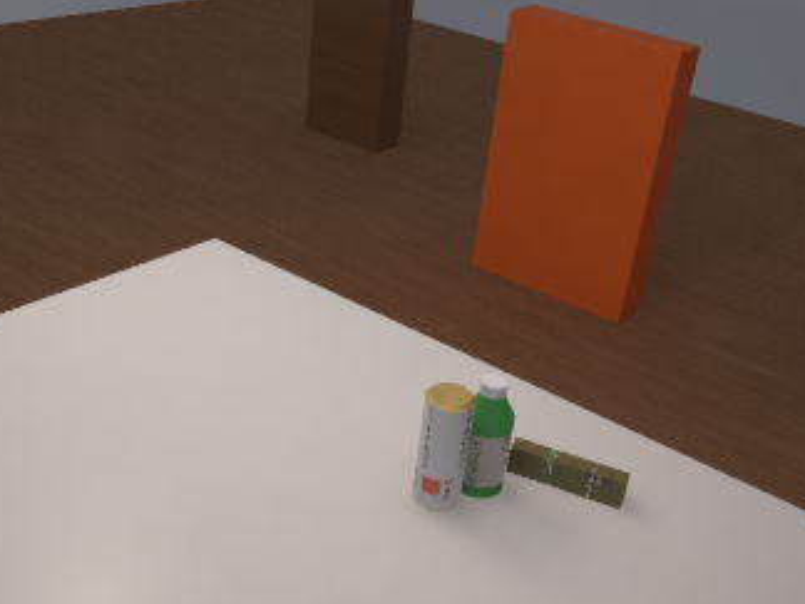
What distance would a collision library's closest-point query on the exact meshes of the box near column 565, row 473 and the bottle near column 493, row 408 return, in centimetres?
1.5cm
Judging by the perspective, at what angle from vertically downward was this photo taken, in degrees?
63°
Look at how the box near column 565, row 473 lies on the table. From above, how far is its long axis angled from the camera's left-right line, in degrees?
23°
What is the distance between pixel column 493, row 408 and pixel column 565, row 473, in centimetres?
13.0cm
